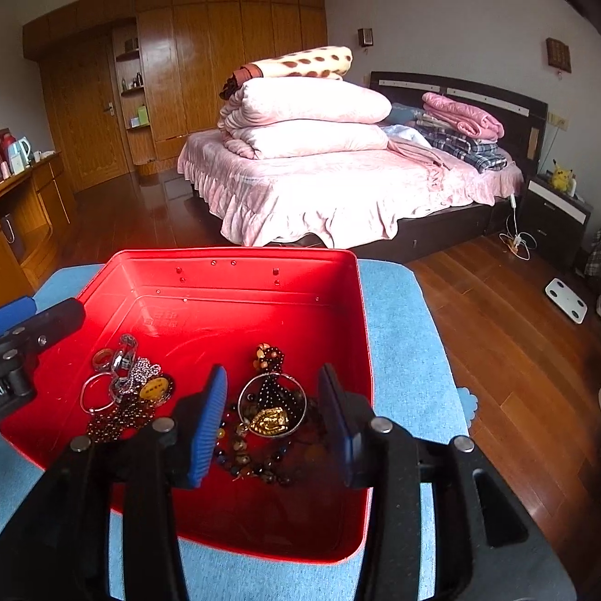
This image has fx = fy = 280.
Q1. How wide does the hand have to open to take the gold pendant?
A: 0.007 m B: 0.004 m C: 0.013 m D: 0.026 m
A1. D

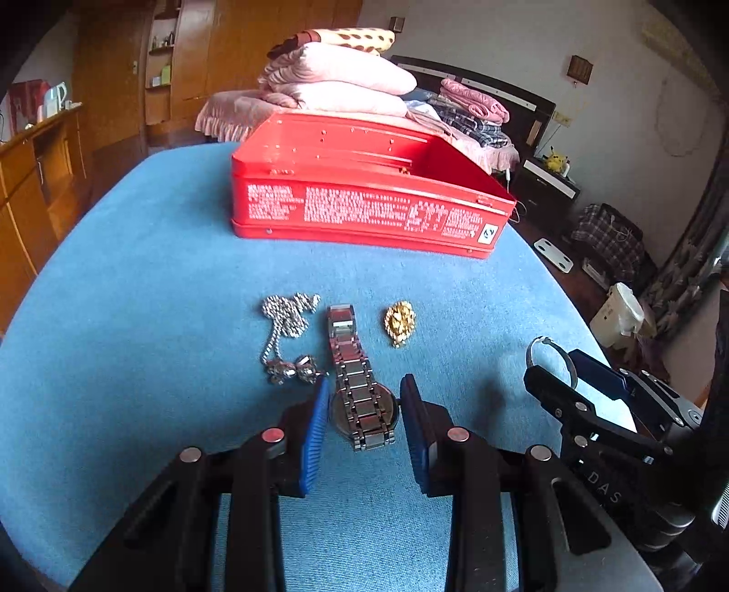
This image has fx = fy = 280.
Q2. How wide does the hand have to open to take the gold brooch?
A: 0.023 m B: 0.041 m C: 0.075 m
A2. A

